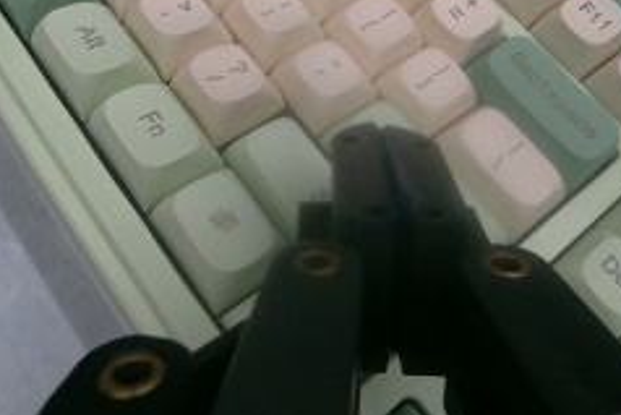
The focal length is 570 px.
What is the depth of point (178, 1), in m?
0.121
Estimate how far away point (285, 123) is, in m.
0.111
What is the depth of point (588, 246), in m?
0.115
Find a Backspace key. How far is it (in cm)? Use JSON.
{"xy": [544, 108], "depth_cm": 12.5}
